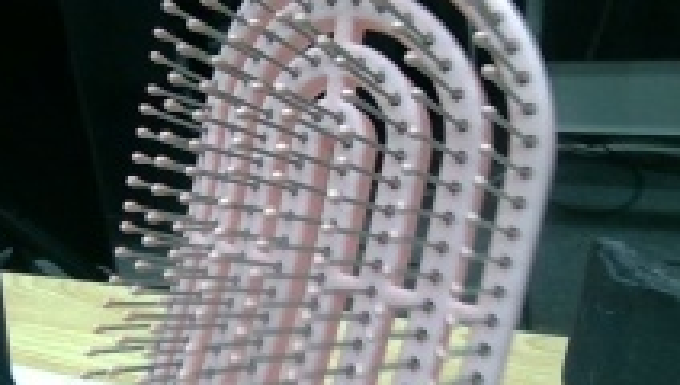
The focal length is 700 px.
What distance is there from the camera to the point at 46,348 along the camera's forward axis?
13.70 inches

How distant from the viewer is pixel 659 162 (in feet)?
6.365

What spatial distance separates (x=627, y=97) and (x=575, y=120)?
0.334 ft

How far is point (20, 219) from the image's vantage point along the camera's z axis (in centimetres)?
117.6

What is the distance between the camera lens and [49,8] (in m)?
1.059

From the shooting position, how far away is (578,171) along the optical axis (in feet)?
6.356

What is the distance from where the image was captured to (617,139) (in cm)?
197.1

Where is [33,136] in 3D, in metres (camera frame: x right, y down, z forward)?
(-0.526, -0.099, 1.147)

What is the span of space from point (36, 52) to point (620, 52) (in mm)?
1130

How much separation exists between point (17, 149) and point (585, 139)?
1.447 meters

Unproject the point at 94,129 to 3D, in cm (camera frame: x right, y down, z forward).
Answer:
(-41.6, -10.7, 115.0)

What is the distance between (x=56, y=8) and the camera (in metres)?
1.058

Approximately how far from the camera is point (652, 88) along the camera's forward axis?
1.503 meters

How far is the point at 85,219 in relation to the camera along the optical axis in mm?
1203

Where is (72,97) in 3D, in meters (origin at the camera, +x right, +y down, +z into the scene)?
(-0.442, -0.158, 1.116)
